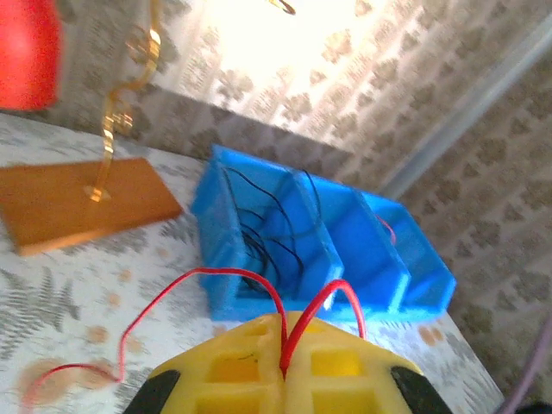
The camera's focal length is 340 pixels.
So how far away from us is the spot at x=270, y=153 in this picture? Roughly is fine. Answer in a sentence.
The z-distance from the camera to the spot at x=270, y=153 is 29 in.

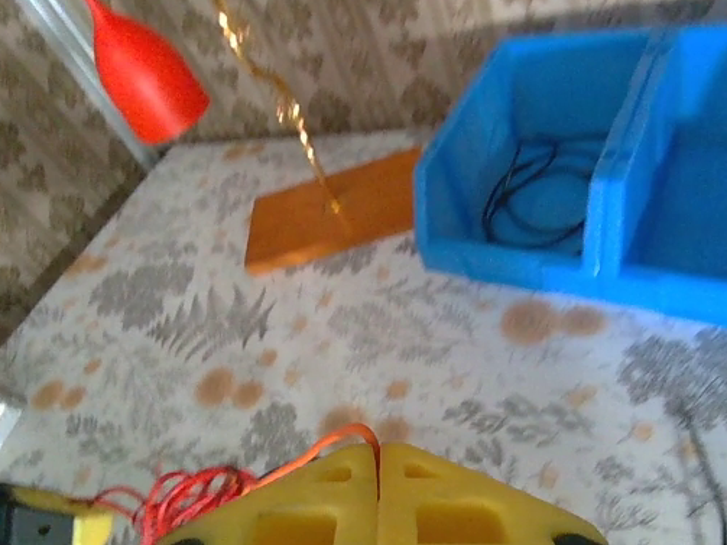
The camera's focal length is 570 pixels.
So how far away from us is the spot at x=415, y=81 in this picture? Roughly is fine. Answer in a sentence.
The z-distance from the camera to the spot at x=415, y=81 is 27 in.

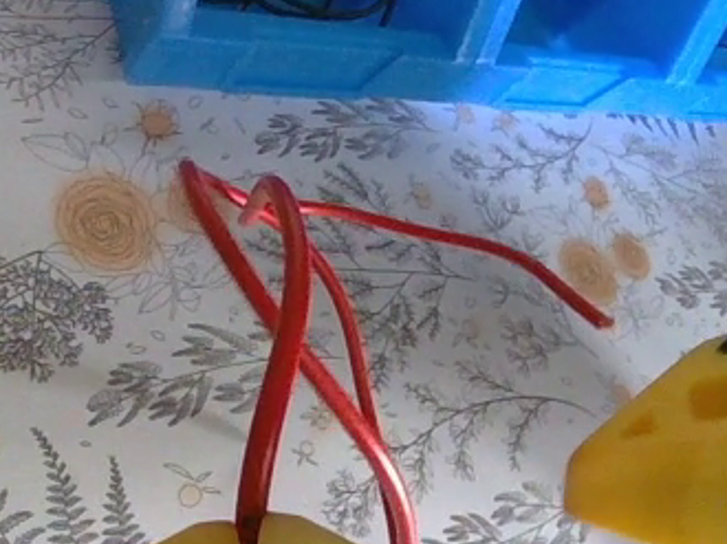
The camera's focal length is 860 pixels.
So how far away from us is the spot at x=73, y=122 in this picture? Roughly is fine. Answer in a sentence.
The z-distance from the camera to the spot at x=73, y=122 is 13 in.

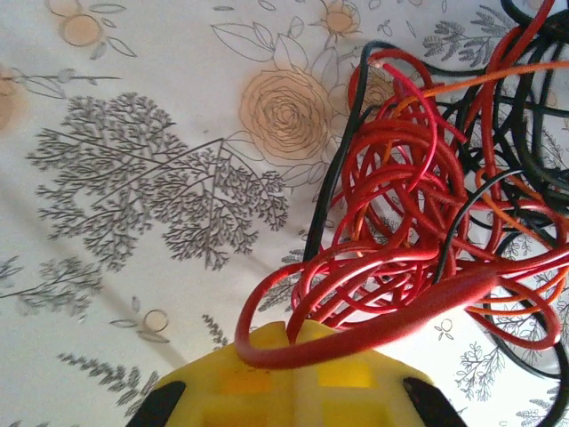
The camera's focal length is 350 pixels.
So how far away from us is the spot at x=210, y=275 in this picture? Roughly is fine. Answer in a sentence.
The z-distance from the camera to the spot at x=210, y=275 is 5 in.

